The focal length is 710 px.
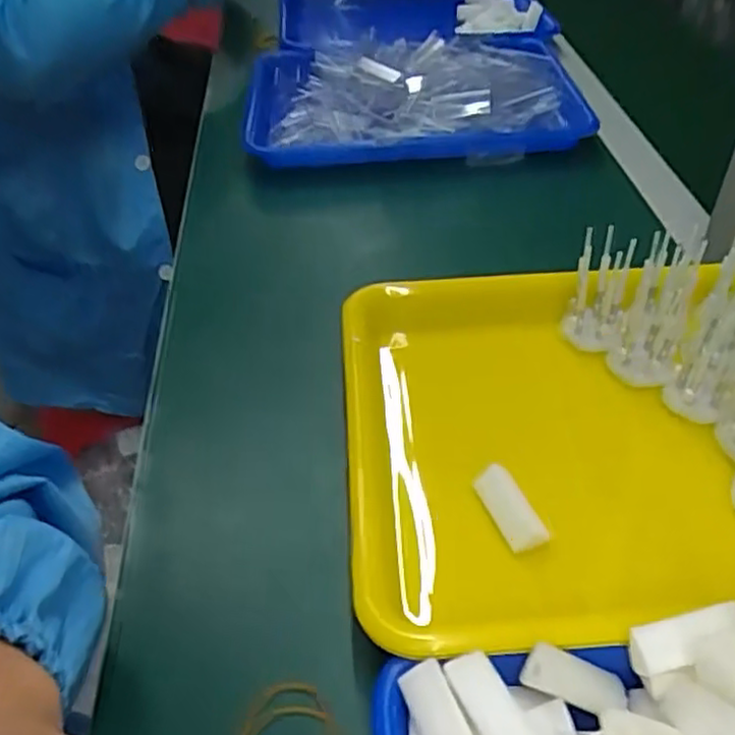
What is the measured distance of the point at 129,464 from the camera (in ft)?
4.032

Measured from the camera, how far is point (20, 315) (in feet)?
3.616

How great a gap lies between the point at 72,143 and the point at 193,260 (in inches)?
11.04

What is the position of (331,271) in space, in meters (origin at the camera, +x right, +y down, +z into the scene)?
(-0.035, -0.093, 0.684)

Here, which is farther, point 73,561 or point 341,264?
point 341,264

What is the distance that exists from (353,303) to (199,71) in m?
0.767

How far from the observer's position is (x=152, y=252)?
0.926 m

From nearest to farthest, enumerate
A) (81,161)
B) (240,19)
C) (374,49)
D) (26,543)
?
(26,543)
(374,49)
(81,161)
(240,19)

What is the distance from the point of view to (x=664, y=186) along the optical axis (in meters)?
0.949

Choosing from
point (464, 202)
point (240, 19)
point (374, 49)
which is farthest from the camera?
point (240, 19)

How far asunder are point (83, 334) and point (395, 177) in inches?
24.61

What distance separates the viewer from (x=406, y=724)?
277 mm

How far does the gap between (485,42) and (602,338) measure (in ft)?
1.501

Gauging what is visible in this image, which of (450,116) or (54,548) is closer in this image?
(54,548)

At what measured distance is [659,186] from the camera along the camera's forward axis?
3.116ft

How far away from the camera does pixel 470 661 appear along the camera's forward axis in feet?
0.936

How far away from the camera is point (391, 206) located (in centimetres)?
63.8

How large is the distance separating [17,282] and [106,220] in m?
0.213

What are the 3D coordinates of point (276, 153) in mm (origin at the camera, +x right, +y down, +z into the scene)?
(-84, -199, 655)

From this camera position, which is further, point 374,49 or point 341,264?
point 374,49

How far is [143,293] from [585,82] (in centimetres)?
62.9

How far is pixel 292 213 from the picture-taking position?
2.096 feet

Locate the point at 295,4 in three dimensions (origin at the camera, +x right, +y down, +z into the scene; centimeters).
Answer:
(-10.9, -55.1, 107.5)
